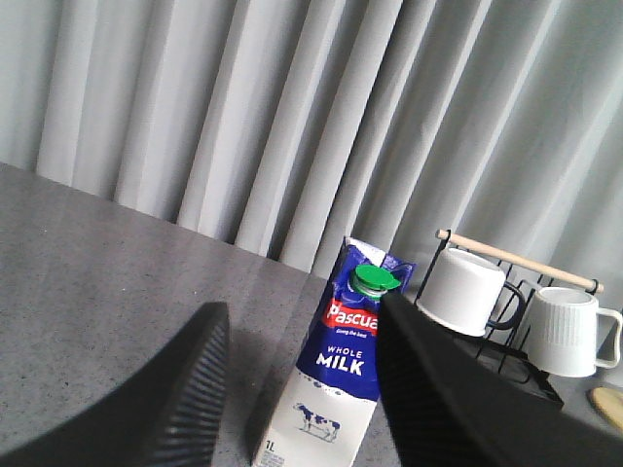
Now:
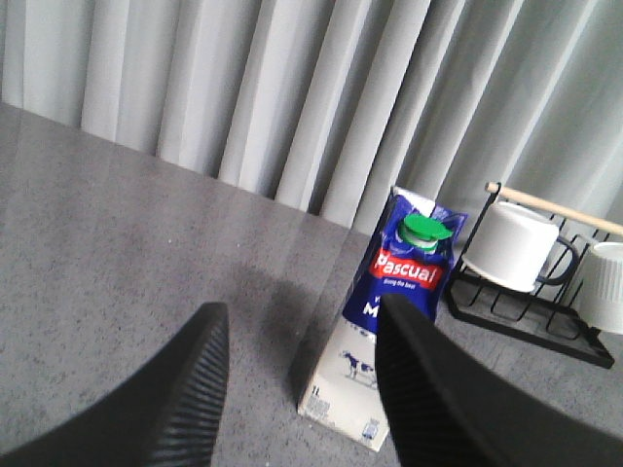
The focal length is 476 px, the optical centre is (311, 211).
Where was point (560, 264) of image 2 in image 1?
[508, 308]
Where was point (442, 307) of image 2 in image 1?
hidden
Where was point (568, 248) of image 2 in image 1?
[514, 293]
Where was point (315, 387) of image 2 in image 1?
[270, 442]
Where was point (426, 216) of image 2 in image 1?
[377, 265]
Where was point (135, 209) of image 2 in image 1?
[89, 256]
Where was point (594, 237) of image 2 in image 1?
[539, 283]
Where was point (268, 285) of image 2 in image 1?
hidden
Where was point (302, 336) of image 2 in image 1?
[258, 386]
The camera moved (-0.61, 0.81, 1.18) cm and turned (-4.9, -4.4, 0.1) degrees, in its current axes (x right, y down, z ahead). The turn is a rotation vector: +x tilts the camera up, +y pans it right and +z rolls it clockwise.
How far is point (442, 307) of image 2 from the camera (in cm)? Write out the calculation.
In image 1: hidden, so can't triangulate
Depth by eye ≈ 66.6 cm
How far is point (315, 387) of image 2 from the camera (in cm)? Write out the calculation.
In image 1: (270, 442)
Lens distortion: small
With the camera's turn undone = (270, 442) rotated by (4.9, 4.4, -0.1) degrees = (308, 393)
Shift in x = 308 − 315 = -7 px, too small to triangulate
Depth by eye ≈ 39.1 cm
